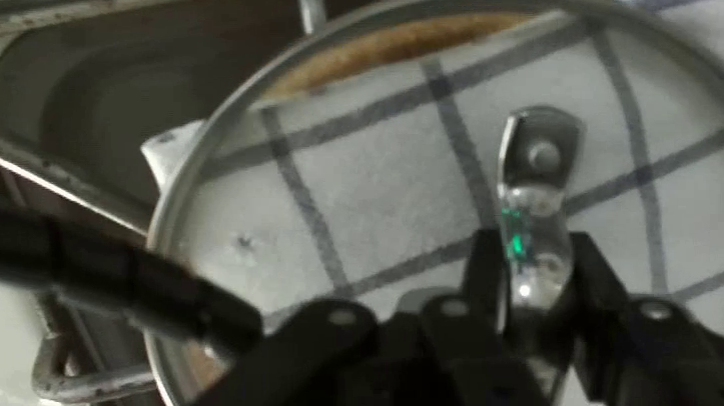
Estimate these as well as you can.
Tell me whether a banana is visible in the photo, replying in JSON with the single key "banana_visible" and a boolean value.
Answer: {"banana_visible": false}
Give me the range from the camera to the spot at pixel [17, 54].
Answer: 21.1 cm
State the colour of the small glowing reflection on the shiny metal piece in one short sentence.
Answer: The reflection is green.
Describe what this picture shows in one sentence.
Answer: A black gripper is in front of a round, metal-rimmed object with a checked cloth, with dark and metallic surfaces around it.
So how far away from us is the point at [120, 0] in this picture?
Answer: 20.1 cm
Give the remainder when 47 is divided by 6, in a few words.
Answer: The remainder is 5.
